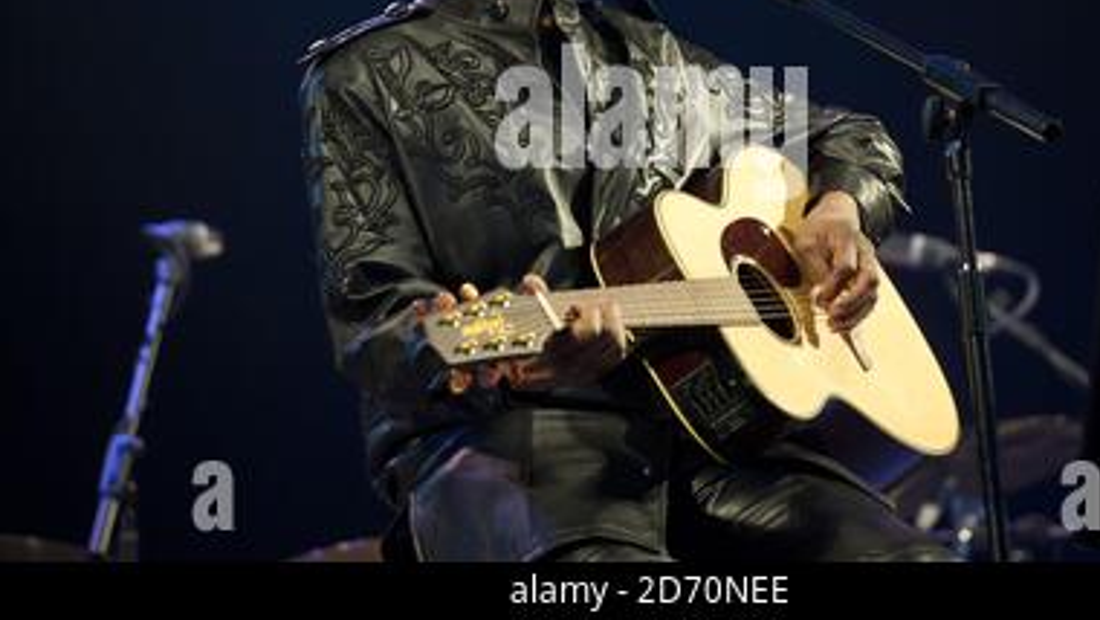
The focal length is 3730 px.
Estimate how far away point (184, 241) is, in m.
12.477
